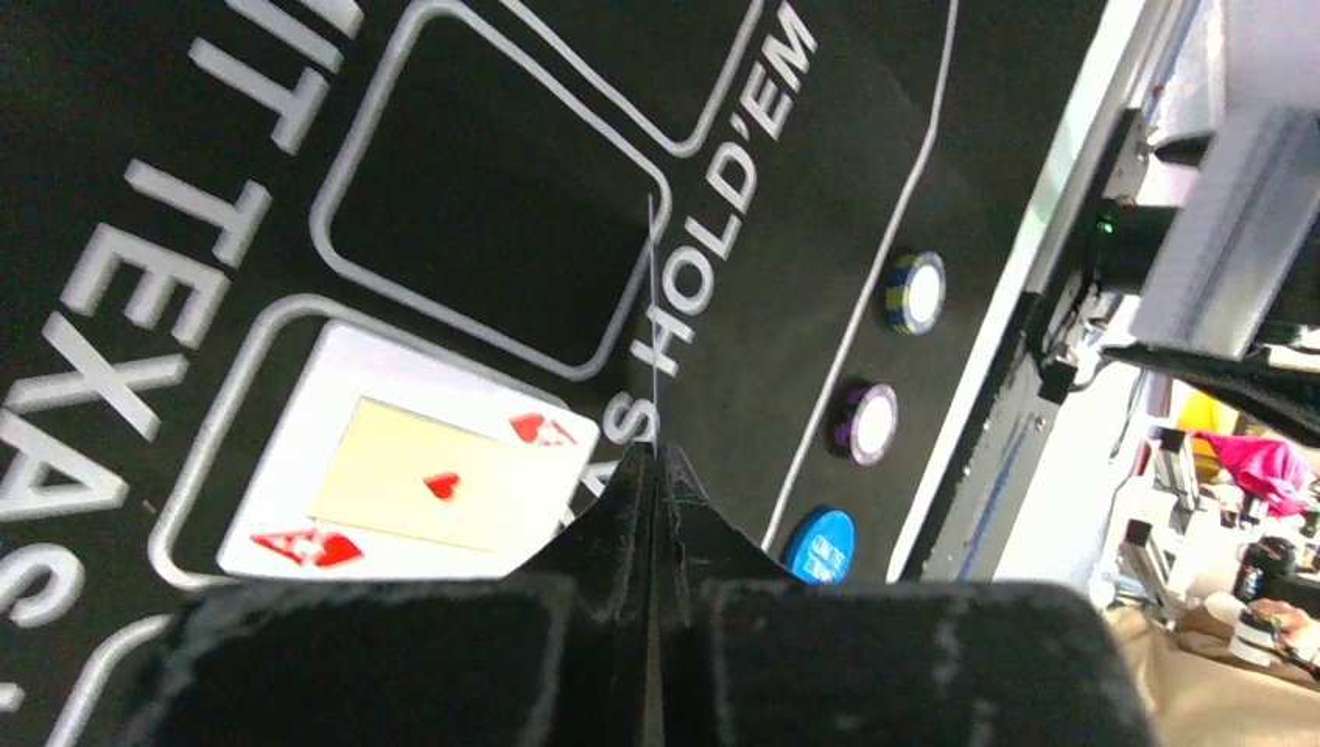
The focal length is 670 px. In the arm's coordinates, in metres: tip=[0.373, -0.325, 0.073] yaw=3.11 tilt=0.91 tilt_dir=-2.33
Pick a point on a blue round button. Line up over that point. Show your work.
Blue round button: pixel (817, 559)
Going straight down, the gripper lands at: (517, 396)
Gap right in the image ≈ 0.156 m
Gap up in the image ≈ -0.111 m
Image right, in the arm's axes = (cos(yaw), sin(yaw)) = (cos(3.11), sin(3.11)) = (-1.000, 0.032)
Image up, in the arm's axes = (-sin(yaw), cos(yaw)) = (-0.032, -1.000)
Move = gap right × image right + gap up × image up = 0.156 × (-1.000, 0.032) + (-0.111) × (-0.032, -1.000) = (-0.152, 0.116) m
Target = tip + move = (0.373, -0.325) + (-0.152, 0.116) = (0.221, -0.209) m
Distance to move = √((-0.152)² + 0.116²) = 0.191 m
Lined up already (within 0.02 m)? 0.191 ≥ 0.02, so no
